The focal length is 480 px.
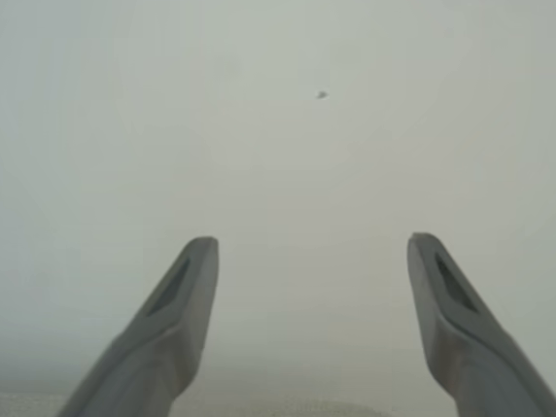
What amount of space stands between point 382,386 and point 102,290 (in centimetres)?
28.6

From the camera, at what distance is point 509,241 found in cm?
41.6

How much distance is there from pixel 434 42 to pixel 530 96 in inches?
3.68

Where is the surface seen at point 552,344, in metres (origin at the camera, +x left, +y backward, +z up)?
(-0.292, -0.469, -0.144)

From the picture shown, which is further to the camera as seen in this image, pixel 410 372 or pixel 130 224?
pixel 410 372

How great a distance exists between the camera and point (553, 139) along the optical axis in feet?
1.245

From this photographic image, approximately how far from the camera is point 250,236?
1.301ft

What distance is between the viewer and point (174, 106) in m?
0.354

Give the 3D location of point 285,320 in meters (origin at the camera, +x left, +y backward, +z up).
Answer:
(-0.007, -0.433, -0.102)

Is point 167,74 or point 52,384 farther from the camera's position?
point 52,384

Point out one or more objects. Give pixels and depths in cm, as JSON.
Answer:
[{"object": "pale wall", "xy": [330, 47], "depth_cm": 34.4}]

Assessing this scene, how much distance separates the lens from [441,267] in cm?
9.7

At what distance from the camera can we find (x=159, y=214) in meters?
0.384

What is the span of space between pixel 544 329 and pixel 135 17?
463 millimetres

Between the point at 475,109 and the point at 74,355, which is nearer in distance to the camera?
the point at 475,109

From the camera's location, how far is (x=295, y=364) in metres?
0.454

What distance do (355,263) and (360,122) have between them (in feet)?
0.409

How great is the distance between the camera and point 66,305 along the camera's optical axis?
41.0 centimetres
